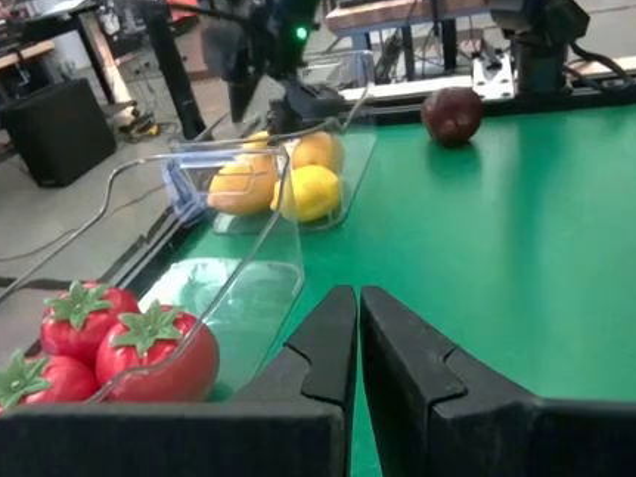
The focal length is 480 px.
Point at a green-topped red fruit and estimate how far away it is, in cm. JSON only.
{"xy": [161, 333], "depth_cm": 28.0}
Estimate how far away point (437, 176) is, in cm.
50.4
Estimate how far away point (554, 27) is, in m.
0.525
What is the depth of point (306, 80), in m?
0.463
